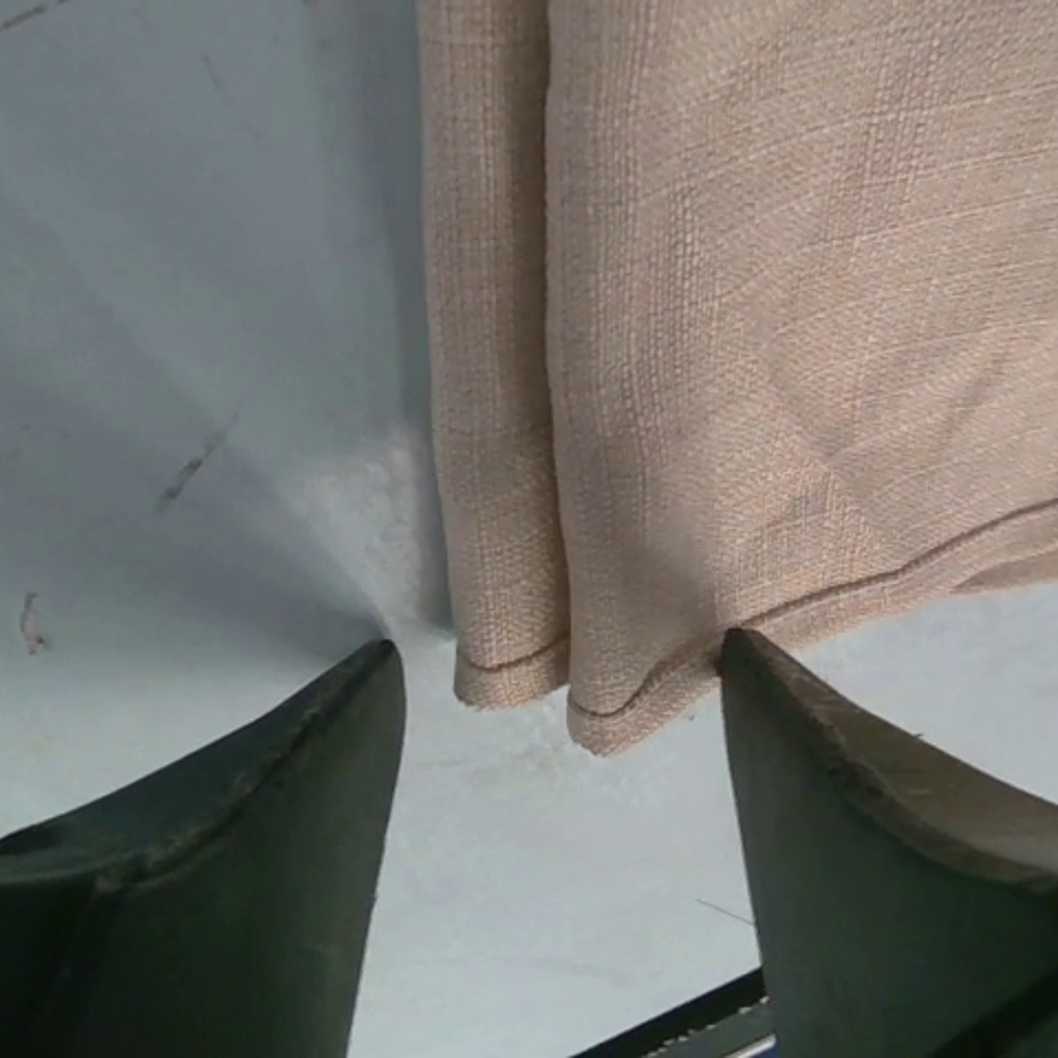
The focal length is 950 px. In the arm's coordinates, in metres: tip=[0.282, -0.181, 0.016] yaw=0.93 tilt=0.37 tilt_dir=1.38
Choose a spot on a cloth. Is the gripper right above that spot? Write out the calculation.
Cloth: at (955, 296)
Where the gripper would land: (550, 646)
Offset right in the image: about 0.061 m
Offset up in the image: about 0.048 m
Image right, in the arm's axes = (cos(yaw), sin(yaw)) = (cos(0.93), sin(0.93)) = (0.598, 0.802)
Image up, in the arm's axes = (-sin(yaw), cos(yaw)) = (-0.802, 0.598)
Move = offset right * image right + offset up * image up = 0.061 * (0.598, 0.802) + 0.048 * (-0.802, 0.598) = (-0.002, 0.078) m
Target = tip + move = (0.282, -0.181) + (-0.002, 0.078) = (0.280, -0.103) m
Length of the move = sqrt((-0.002)^2 + 0.078^2) = 0.078 m
Lined up (within 0.02 m)? 0.078 >= 0.02, so no
